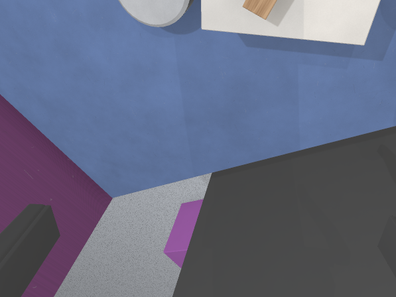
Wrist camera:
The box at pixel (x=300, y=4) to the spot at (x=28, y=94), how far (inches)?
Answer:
17.7 in.
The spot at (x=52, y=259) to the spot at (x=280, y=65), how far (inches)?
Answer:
19.7 in.
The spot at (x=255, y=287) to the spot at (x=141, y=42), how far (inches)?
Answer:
20.9 in.
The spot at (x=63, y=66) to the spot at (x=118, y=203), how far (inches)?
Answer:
69.4 in.
